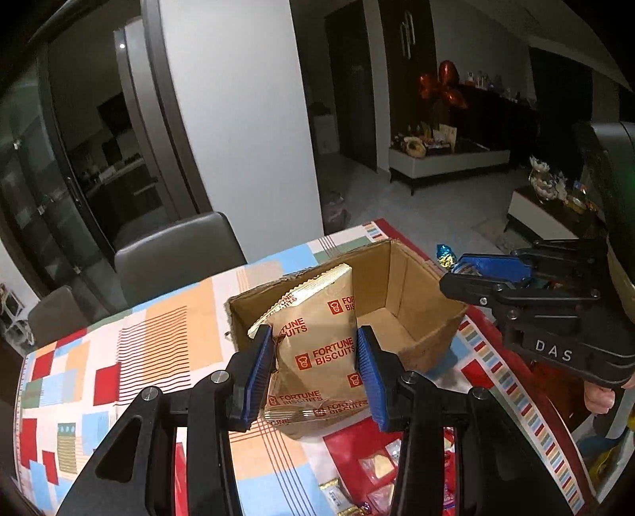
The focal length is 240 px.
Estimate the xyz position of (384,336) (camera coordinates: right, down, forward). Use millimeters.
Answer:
(112, 106, 370)

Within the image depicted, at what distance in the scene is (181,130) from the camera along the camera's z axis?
0.877 m

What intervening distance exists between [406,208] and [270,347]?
2.138 m

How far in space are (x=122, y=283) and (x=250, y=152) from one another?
868 millimetres

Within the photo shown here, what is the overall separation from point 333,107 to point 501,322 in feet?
11.794

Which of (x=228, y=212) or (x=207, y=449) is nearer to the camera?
(x=207, y=449)

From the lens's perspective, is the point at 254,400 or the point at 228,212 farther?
the point at 228,212

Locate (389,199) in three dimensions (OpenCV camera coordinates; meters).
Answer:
(0.689, -0.650, 2.127)

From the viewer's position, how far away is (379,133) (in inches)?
89.32

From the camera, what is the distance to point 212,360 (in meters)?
0.382

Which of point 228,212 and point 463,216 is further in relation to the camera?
point 463,216

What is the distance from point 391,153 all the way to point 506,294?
2450 millimetres

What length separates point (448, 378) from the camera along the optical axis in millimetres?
305

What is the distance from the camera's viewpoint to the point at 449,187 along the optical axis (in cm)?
223.1

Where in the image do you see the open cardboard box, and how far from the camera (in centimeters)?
[412,285], 31.4 centimeters

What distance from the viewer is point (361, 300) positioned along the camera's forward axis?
1.219 feet

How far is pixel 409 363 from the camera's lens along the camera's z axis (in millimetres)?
224

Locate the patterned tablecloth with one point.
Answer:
[79, 376]

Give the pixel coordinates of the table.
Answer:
(166, 317)

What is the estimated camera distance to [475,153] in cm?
206.7
